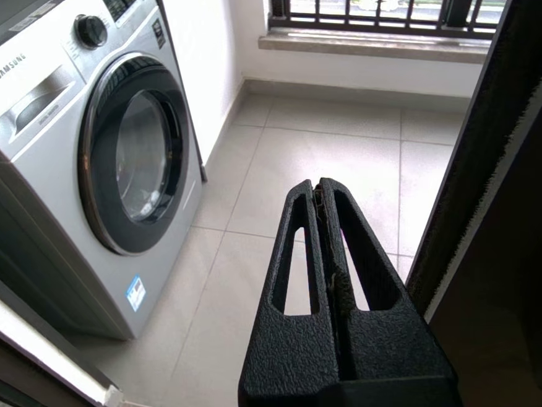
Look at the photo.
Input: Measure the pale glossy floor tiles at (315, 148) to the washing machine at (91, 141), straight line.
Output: 102.9 cm
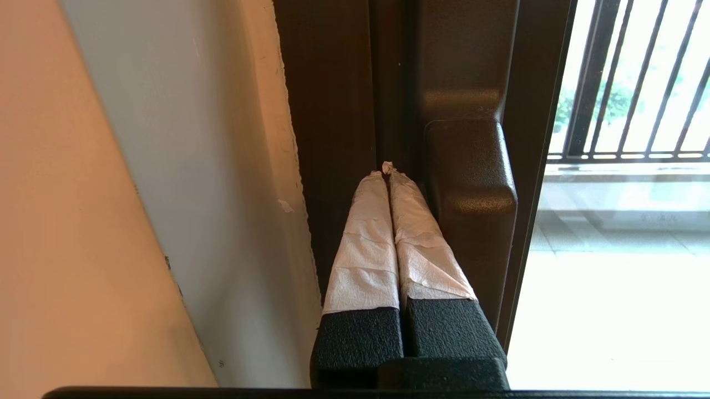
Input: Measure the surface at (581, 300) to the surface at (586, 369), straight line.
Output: 31.8 cm
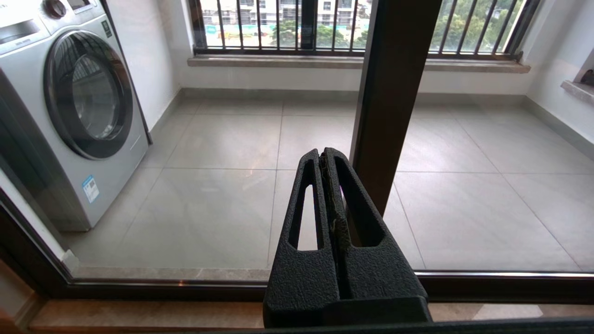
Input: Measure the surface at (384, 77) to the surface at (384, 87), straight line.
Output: 1.7 cm
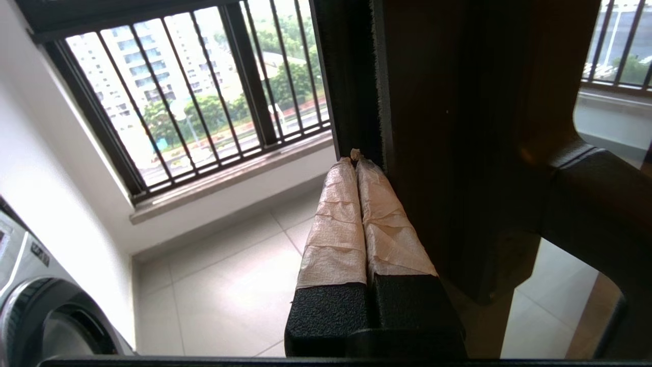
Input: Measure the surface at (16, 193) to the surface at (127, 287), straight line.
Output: 68.7 cm
